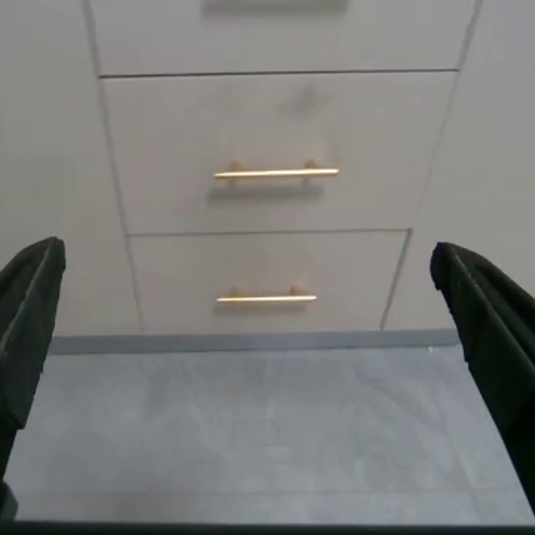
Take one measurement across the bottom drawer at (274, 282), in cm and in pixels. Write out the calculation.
Actual span ≈ 36.8 cm
Opposite edges: (138, 285), (392, 281)
Span in the image = sqrt((392 - 138)^2 + (285 - 281)^2) = 254 px
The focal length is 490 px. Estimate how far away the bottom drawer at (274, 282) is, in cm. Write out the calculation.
Depth = focal length * actual span / span in the image = 490 * 36.8 / 254 = 71.0 cm
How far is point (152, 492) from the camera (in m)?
0.71
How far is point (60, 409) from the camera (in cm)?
81.0
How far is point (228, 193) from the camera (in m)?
0.59
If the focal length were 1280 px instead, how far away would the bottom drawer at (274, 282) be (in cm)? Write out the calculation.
Depth = focal length * actual span / span in the image = 1280 * 36.8 / 254 = 185.4 cm
